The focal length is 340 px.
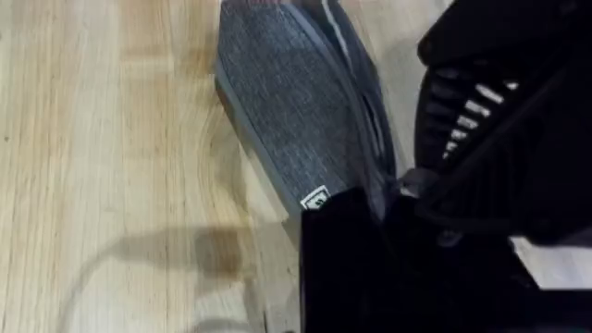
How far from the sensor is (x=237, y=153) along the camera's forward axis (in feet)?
0.906

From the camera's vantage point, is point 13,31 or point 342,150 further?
point 13,31

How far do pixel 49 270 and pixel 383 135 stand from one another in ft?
0.802

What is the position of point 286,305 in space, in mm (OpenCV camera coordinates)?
(-5, 98, 243)

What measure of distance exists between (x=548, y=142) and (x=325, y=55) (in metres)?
0.117

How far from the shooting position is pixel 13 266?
9.31 inches

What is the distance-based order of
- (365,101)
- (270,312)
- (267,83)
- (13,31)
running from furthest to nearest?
1. (13,31)
2. (270,312)
3. (267,83)
4. (365,101)

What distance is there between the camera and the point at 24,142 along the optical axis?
0.265 meters

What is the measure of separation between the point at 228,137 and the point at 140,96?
0.275ft

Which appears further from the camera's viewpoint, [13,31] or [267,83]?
[13,31]

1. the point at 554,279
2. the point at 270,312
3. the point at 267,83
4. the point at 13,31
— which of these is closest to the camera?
the point at 267,83

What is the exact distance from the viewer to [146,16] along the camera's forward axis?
311 millimetres

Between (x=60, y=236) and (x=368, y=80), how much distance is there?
0.787 feet

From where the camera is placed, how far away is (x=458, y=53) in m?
0.151

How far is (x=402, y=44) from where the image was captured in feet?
1.065

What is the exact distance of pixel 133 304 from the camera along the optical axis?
23.5 cm

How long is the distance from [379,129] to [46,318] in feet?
0.820

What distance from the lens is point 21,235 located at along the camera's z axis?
0.798 ft

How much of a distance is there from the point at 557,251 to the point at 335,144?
225 millimetres

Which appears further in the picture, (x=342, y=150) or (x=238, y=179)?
(x=238, y=179)

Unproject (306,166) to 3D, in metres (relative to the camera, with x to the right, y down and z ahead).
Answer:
(0.008, -0.002, 0.194)

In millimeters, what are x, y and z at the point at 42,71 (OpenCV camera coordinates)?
(-213, -83, 285)

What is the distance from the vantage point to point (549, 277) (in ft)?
0.869
